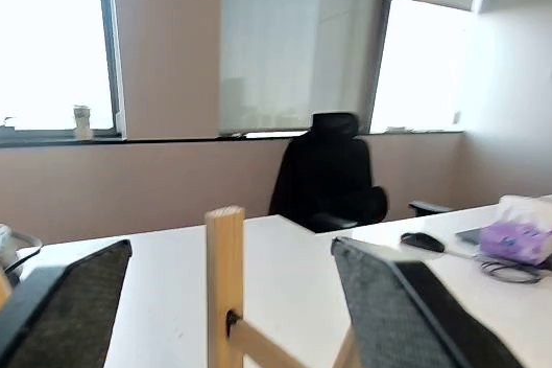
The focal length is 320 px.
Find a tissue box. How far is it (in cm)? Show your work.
Pixel: (525, 231)
Edge pixels: (515, 260), (526, 197)
Size in pixels = sqrt((526 - 515)**2 + (260 - 197)**2) = 64 px
Actual size ~ 14.0 cm
Depth = focal length * actual size / size in pixels = 320 * 14.0 / 64 = 70.0 cm
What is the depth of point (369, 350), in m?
0.080
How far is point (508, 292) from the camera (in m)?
0.585
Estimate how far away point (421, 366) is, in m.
0.061
